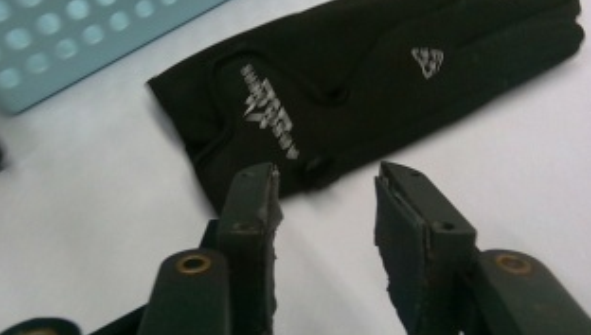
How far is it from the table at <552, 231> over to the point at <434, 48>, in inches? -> 3.7in.
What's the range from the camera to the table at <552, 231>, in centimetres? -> 16.1cm.
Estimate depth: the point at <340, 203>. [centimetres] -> 17.4cm.
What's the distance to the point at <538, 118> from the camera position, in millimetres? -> 189mm.
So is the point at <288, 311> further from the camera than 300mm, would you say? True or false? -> False.
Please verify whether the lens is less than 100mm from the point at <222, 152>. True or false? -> False.
